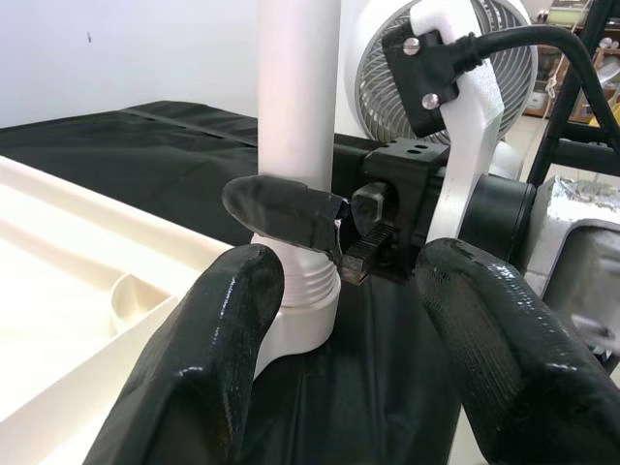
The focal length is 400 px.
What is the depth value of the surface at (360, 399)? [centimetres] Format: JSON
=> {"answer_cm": 22.0}
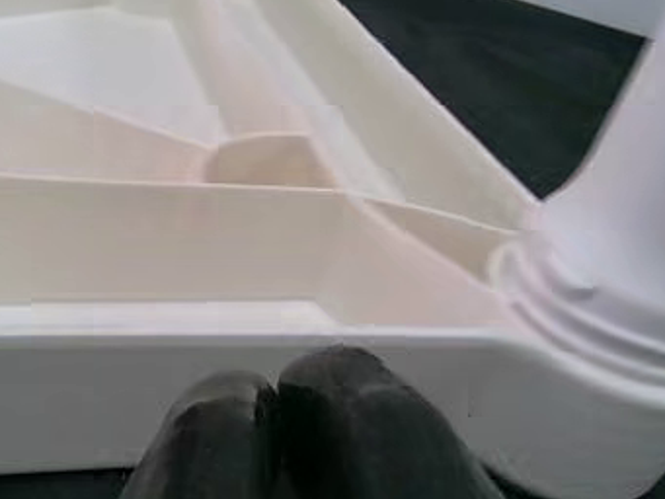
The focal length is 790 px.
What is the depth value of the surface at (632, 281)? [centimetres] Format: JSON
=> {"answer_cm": 14.1}
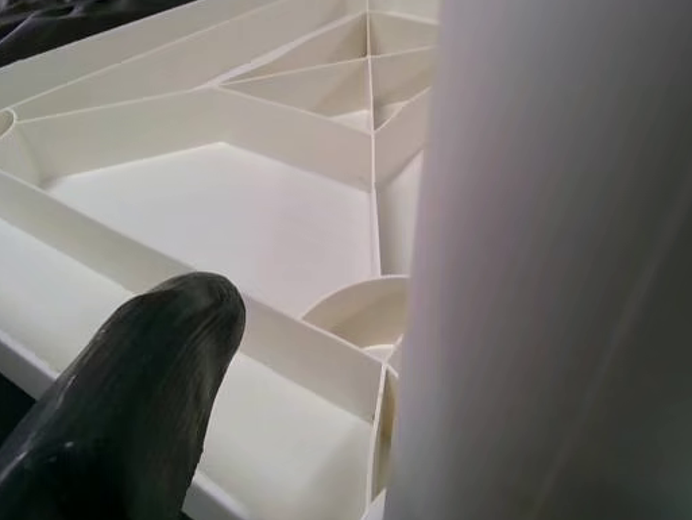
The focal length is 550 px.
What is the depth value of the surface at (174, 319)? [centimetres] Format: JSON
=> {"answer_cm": 7.5}
